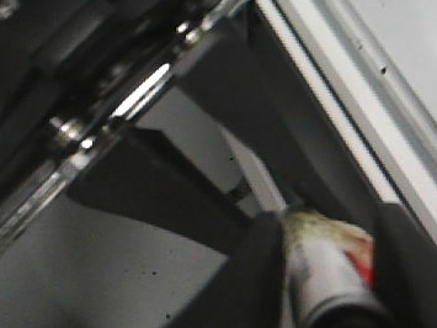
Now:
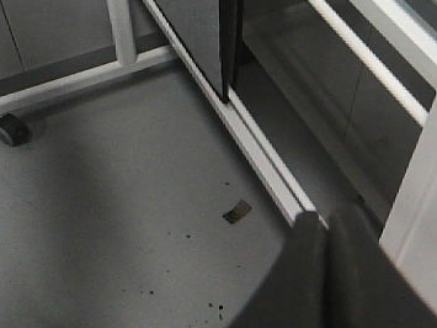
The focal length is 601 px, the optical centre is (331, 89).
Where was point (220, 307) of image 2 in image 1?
hidden
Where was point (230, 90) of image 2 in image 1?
hidden
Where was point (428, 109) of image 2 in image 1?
out of view
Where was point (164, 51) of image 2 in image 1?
hidden
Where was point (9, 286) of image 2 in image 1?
[13, 262]
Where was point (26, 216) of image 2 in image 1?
hidden
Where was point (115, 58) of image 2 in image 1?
hidden
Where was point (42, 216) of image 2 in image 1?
hidden
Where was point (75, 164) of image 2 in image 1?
hidden
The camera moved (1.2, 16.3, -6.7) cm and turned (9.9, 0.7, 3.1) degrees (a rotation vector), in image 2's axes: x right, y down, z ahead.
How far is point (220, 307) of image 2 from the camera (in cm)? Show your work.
Match in image 1: hidden, so can't triangulate
Depth by eye ≈ 105.3 cm
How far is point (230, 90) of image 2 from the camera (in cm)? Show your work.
Match in image 1: hidden, so can't triangulate
Depth by eye ≈ 76.1 cm
